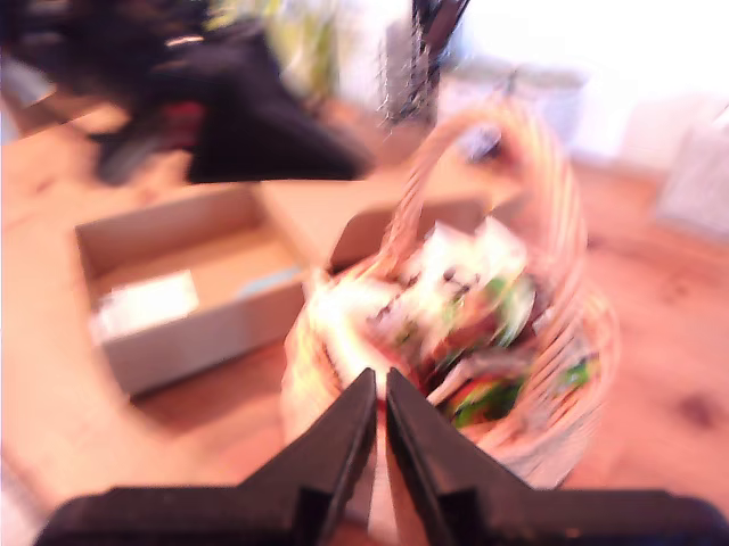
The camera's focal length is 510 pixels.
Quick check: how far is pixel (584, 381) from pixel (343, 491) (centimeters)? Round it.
27 centimeters

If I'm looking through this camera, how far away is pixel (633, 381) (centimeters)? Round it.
45 centimeters

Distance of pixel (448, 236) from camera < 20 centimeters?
No

